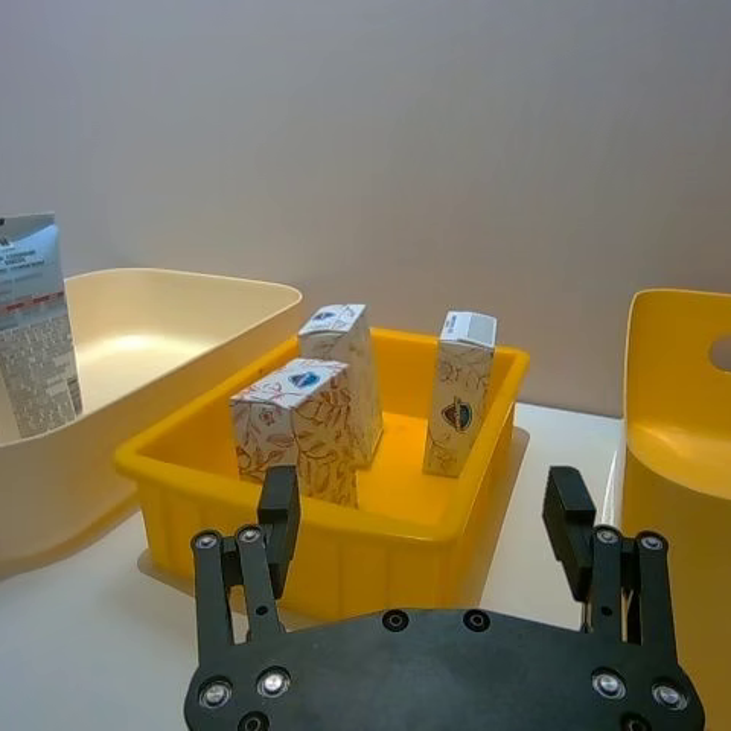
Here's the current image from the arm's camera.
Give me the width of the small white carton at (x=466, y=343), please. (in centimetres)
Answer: It measures about 3.4 cm.
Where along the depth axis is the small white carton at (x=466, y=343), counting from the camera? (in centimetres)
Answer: The small white carton at (x=466, y=343) sits about 37.0 cm away.
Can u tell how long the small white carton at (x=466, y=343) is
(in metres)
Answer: Roughly 0.111 m at its longest.
